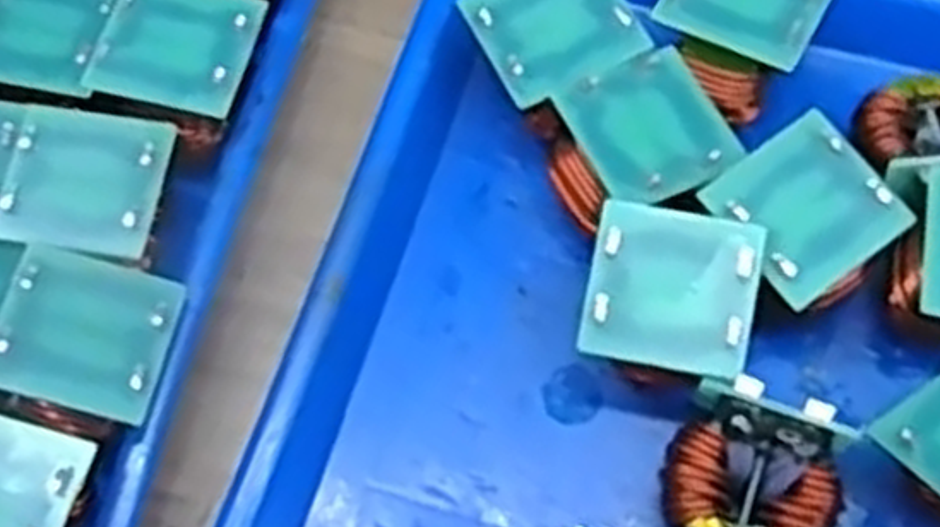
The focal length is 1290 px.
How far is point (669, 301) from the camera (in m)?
0.361
